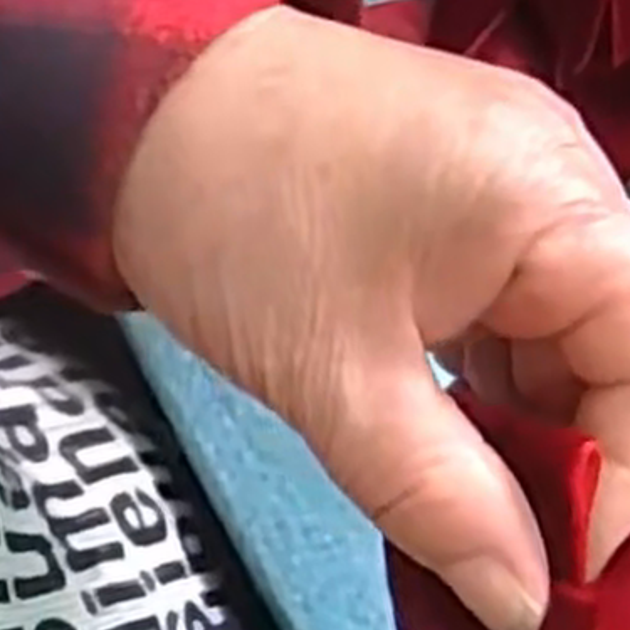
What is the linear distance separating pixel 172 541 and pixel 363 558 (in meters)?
0.05

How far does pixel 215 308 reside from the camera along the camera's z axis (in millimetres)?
211

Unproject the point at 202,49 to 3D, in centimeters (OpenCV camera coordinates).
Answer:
(-1.8, -4.2, 20.9)

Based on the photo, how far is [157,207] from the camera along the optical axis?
0.21m

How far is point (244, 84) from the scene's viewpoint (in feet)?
0.68

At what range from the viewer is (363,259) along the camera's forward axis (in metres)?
0.21

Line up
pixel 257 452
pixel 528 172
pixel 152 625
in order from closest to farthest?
pixel 528 172 < pixel 152 625 < pixel 257 452

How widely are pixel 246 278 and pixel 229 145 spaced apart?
0.068 feet

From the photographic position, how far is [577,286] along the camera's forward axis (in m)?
0.21

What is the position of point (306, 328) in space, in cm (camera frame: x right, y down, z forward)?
(-0.1, 0.2, 20.8)

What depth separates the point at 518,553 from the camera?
21.0cm

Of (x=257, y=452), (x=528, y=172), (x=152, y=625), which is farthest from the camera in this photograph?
(x=257, y=452)

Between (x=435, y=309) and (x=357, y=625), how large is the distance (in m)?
0.15

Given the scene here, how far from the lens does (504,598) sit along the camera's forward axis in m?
0.21

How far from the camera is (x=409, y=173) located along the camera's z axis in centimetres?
20.2

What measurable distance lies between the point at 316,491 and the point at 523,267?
152 mm

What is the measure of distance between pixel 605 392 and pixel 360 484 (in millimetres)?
43

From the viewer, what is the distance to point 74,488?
1.057 feet

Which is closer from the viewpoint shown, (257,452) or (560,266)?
(560,266)

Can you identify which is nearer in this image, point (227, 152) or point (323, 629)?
point (227, 152)

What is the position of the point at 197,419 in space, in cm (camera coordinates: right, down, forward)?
(-3.1, 2.7, 34.8)

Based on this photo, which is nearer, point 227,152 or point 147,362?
point 227,152
